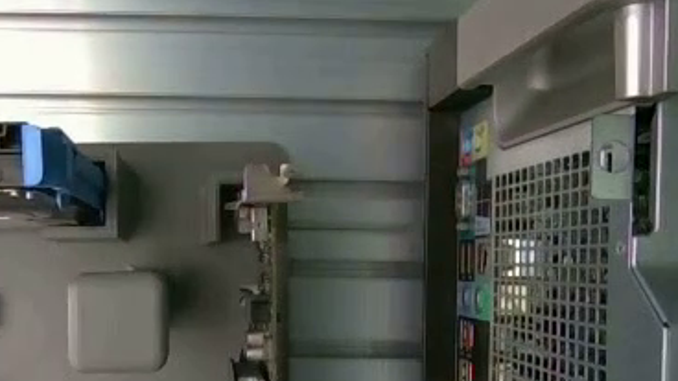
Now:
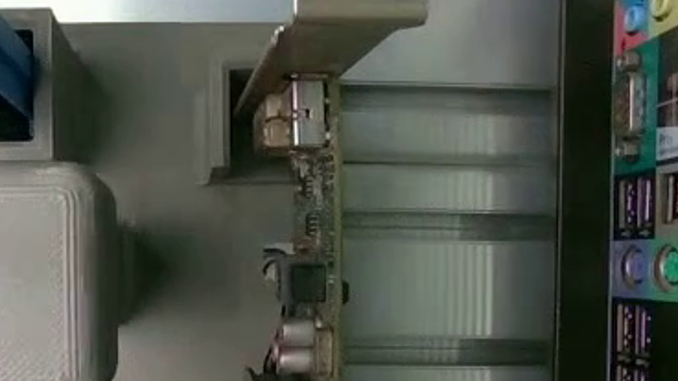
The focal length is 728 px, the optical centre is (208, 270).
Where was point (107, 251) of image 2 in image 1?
[166, 307]
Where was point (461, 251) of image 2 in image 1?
[369, 284]
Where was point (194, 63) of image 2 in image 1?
[199, 168]
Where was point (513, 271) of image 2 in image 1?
[401, 298]
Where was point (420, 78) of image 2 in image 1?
[343, 175]
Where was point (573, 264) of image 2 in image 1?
[434, 295]
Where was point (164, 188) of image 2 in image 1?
[180, 246]
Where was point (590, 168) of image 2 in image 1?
[444, 235]
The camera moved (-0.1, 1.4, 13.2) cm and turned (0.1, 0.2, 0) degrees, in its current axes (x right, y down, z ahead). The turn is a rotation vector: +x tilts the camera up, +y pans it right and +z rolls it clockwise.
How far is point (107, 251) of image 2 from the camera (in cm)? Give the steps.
In image 1: (166, 307)
Lens distortion: small
Without the rotation = (166, 307) rotated by (-0.1, -0.2, 0) degrees = (163, 308)
Shift in y = 308 − 251 = 57 px
Pixels from centre = 308 − 270 = 38 px
Depth = (focal length × move down − pixels from centre × move ahead) ÷ shift = (728 × 1.4 − 38 × 13.2) ÷ 57 = (1019.2 − 501.6) ÷ 57 = 517.6 ÷ 57 = 9.1 cm
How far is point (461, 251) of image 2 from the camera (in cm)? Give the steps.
In image 1: (369, 284)
Lens distortion: small
Without the rotation = (369, 284) rotated by (-0.1, -0.2, 0) degrees = (366, 285)
Shift in x = 366 − 461 = -95 px
Pixels from centre = 366 − 208 = 158 px
Depth = (focal length × move right − pixels from centre × move ahead) ÷ shift = (728 × (-0.1) − 158 × 13.2) ÷ (-95) = (-72.8 − 2085.6) ÷ (-95) = -2158.4 ÷ (-95) = 22.7 cm
